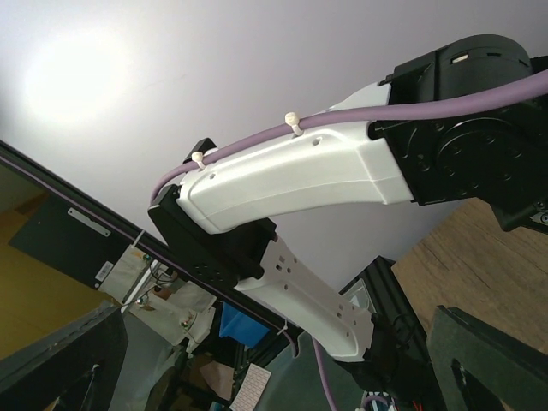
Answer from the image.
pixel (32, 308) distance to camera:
66.0 inches
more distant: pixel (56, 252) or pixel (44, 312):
Pixel (44, 312)
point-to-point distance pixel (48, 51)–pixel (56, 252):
18.6 inches
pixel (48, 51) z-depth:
23.3 inches
